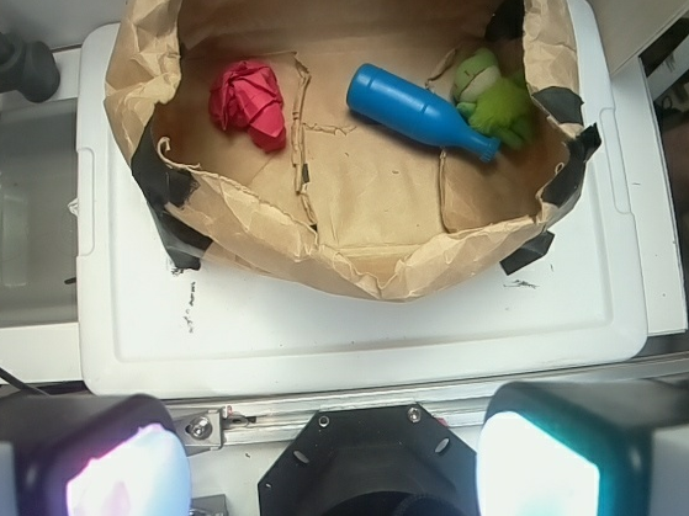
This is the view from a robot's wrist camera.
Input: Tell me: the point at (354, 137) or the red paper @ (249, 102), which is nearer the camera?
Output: the red paper @ (249, 102)
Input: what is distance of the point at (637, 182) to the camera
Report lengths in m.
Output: about 0.323 m
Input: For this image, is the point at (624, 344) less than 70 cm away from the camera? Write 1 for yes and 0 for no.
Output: 1
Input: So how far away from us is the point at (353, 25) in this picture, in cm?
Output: about 31.8 cm
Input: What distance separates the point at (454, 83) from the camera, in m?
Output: about 0.316 m
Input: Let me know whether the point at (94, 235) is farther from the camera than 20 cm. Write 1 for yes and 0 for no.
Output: 1
